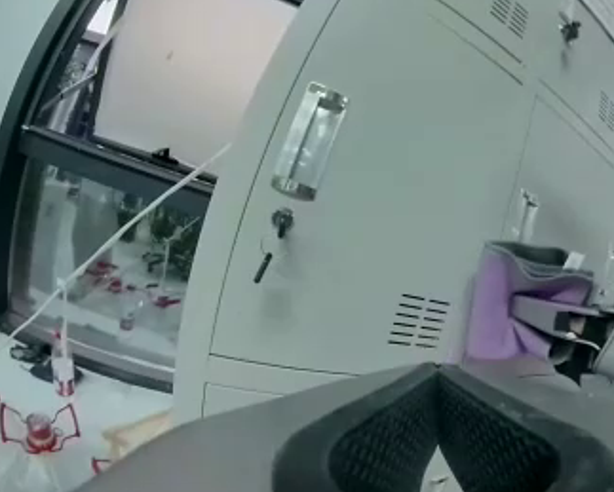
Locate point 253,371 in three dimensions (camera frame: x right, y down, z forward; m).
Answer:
(-0.057, 0.122, 0.289)

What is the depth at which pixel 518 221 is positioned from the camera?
30.1 centimetres

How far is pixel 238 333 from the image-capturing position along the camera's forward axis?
28.3 centimetres

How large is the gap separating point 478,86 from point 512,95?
0.200 ft

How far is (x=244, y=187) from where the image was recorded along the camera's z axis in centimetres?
26.8

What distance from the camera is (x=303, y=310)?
0.940 ft

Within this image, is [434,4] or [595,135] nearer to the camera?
[434,4]

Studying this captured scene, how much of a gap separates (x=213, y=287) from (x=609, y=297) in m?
0.668

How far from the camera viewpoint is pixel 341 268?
0.285 metres

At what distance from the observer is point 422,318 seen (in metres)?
0.302

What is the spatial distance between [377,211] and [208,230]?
6.20 inches

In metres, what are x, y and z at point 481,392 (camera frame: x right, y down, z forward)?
(0.052, 0.050, 0.076)

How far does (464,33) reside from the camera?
261 mm

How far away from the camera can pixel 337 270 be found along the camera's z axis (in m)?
0.285

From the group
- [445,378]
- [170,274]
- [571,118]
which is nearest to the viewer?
[445,378]

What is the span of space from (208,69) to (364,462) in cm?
125.7

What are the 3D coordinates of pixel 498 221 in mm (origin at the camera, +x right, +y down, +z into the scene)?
(232, -30, 298)

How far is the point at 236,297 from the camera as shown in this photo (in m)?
0.279

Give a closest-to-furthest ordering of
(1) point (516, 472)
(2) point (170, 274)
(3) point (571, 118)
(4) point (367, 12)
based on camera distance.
1. (1) point (516, 472)
2. (4) point (367, 12)
3. (3) point (571, 118)
4. (2) point (170, 274)

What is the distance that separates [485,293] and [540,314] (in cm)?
6.3

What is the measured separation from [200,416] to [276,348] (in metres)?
0.112

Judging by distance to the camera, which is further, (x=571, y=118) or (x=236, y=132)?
(x=571, y=118)

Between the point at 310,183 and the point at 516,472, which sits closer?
the point at 516,472
